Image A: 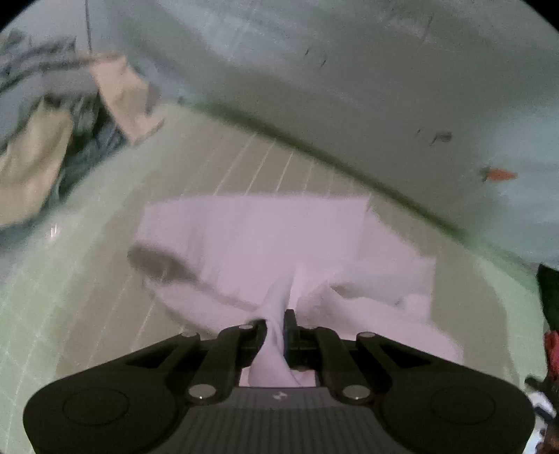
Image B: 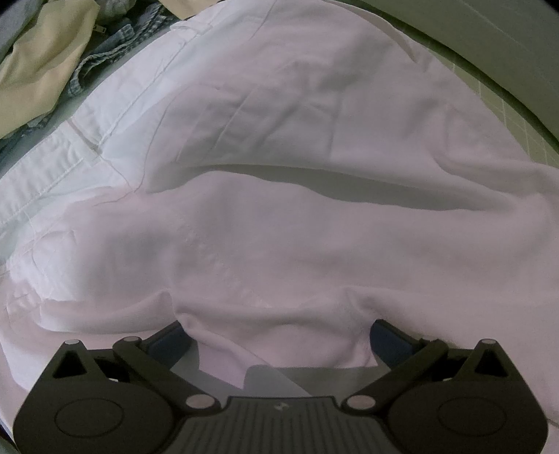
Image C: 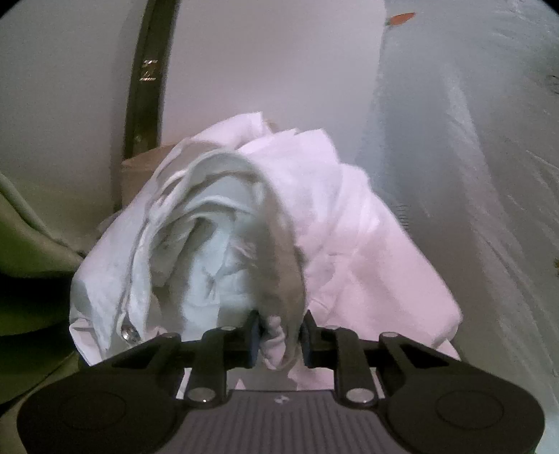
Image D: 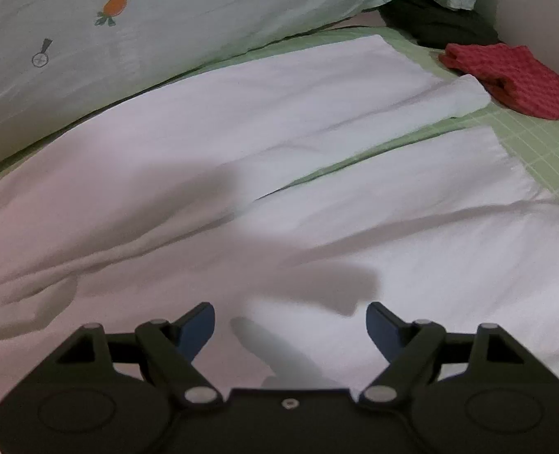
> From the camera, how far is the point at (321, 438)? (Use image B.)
That's 0.042 metres.
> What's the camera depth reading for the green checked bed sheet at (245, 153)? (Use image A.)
0.380 metres.
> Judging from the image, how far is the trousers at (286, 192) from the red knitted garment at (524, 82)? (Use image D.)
About 0.385 metres apart.
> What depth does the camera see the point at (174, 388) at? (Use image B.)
I'd estimate 0.058 metres.
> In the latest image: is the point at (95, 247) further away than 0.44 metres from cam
Nope.
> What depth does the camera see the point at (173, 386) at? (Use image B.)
Looks like 0.060 metres.
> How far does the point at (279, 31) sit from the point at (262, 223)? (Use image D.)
It comes to 0.390 metres.
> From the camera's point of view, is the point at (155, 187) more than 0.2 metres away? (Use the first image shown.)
Yep.
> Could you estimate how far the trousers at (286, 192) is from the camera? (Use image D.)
About 0.238 metres from the camera.
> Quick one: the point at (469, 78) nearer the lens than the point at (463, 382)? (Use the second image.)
Nope.
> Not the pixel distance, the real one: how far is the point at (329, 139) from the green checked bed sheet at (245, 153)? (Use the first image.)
It's about 0.134 metres.
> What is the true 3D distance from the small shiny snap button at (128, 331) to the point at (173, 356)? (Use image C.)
Around 0.090 metres, point to point.
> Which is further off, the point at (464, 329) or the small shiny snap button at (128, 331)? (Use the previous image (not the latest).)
That would be the point at (464, 329).
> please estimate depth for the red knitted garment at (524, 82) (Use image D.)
Estimated at 0.288 metres.
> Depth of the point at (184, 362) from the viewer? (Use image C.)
0.081 metres or so.
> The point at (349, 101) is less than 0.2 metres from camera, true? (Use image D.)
Nope.
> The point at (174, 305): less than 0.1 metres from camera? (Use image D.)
Nope.
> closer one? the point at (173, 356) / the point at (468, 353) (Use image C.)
The point at (173, 356), it seems.
